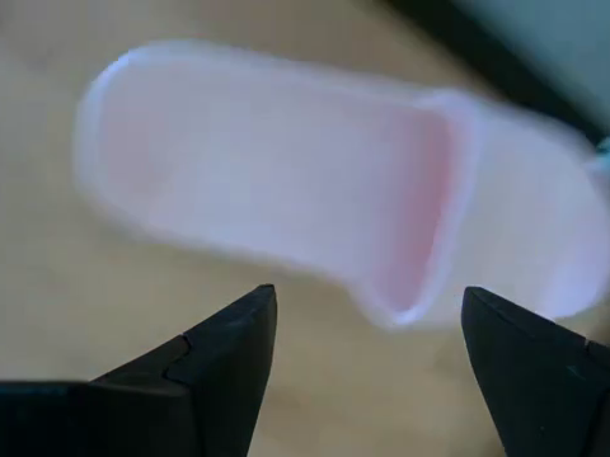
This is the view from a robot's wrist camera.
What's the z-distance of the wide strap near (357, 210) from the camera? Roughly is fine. Maybe 18 centimeters.
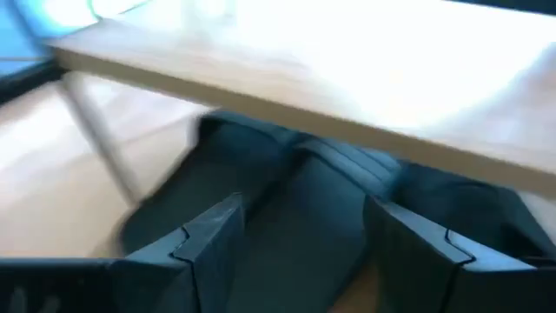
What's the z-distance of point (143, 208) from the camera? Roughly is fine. Maybe 21 centimeters.
